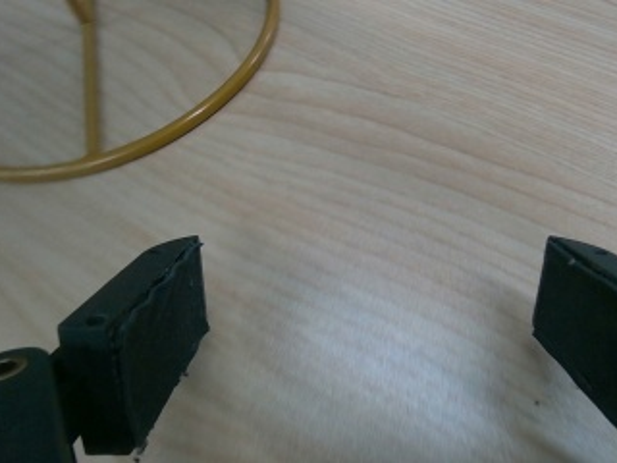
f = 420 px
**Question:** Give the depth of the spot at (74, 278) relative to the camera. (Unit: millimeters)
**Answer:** 125 millimeters

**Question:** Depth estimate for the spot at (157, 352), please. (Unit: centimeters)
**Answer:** 7.4 centimeters

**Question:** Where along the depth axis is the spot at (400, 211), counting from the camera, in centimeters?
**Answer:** 12.4 centimeters

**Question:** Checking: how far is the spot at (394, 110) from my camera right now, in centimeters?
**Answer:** 14.3 centimeters

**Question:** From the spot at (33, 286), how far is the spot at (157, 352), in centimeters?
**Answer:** 7.3 centimeters

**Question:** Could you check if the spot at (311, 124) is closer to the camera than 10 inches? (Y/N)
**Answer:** Y

